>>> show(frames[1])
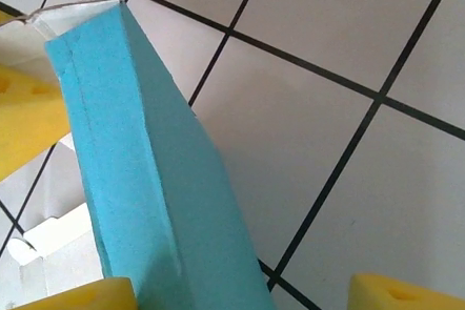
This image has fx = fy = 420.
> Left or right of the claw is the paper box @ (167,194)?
Hmm, left.
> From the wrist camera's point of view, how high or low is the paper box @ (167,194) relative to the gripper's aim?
Should be 0.7 inches up.
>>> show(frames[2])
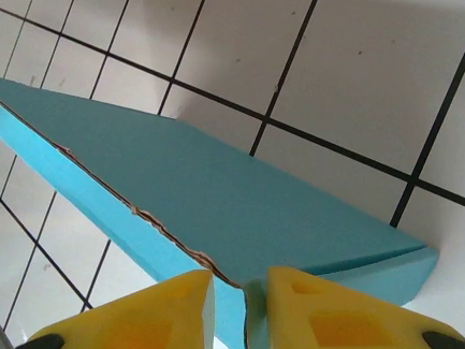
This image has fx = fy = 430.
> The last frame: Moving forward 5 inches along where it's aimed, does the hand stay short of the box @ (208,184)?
No
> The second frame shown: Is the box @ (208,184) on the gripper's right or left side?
Left, that's it.
